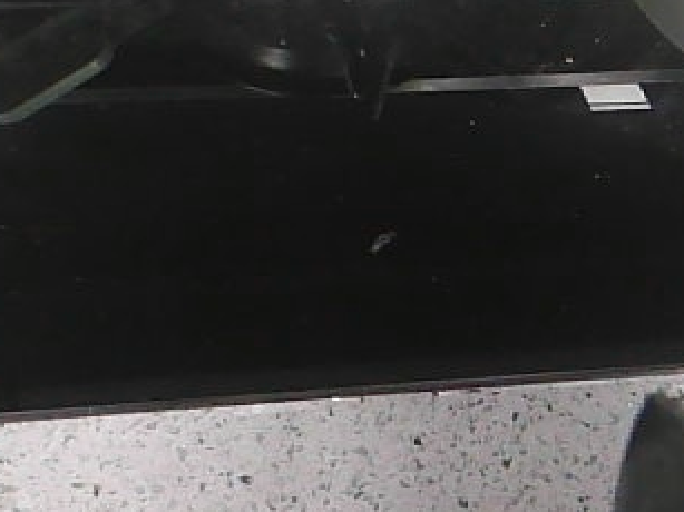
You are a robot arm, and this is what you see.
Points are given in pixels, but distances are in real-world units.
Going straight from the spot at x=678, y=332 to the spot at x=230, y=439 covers 0.132 m.
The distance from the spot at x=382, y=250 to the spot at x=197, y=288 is 0.055 m.
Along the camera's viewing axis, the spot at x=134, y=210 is 0.316 m out.
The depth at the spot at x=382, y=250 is 0.318 m.
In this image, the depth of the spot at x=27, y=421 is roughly 0.282 m.
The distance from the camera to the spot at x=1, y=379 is 0.286 m.
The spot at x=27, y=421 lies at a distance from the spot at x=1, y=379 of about 0.014 m.
